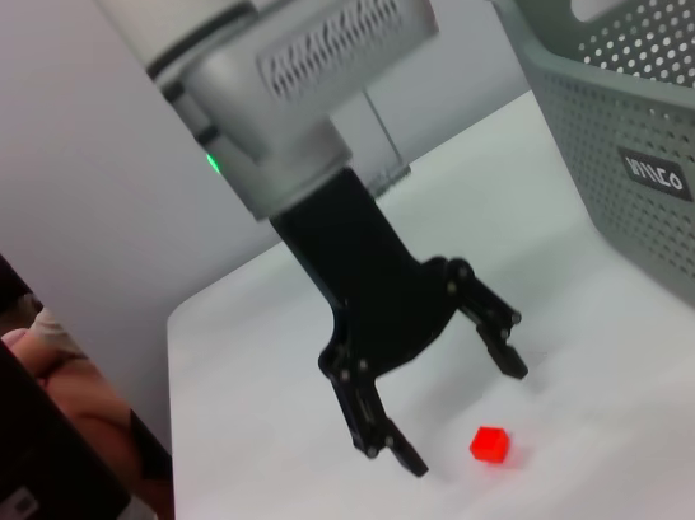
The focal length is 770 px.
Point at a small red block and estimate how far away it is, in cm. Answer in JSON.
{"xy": [490, 446], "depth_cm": 41.5}
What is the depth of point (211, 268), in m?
0.83
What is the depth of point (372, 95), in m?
0.84
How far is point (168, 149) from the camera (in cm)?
77.6
